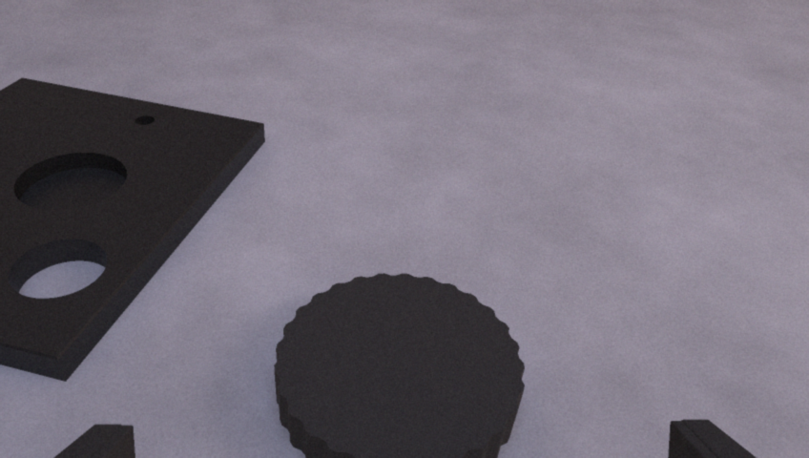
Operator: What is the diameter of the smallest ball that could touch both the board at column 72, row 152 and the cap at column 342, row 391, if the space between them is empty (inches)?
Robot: 1.9 inches
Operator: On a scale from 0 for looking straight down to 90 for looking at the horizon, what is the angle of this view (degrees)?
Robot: 52°
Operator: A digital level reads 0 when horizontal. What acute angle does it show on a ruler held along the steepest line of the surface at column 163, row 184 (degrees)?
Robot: 0°
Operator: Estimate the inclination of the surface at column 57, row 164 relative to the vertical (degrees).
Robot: 0°
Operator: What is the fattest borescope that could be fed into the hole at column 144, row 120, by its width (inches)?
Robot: 0.3 inches
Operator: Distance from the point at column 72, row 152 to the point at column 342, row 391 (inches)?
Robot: 5.5 inches
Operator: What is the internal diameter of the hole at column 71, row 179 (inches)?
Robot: 1.3 inches
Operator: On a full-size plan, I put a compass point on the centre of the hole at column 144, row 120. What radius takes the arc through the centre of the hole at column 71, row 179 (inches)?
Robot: 1.7 inches
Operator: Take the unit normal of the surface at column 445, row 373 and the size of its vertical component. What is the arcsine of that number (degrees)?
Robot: 90°
